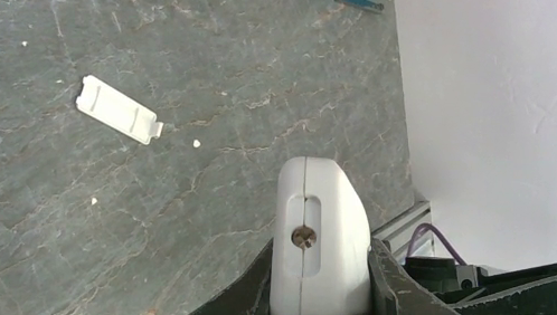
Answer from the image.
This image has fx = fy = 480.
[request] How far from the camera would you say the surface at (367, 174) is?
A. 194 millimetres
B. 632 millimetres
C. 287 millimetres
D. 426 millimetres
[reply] B.
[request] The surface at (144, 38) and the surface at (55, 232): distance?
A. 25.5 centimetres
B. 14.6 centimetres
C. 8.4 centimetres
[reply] B.
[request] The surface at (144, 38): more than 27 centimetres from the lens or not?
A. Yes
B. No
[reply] A.
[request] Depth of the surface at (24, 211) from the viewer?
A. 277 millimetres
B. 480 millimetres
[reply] A.
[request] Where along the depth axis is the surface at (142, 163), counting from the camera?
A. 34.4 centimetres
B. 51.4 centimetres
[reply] A.
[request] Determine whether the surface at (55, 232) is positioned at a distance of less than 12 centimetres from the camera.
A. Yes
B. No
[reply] B.
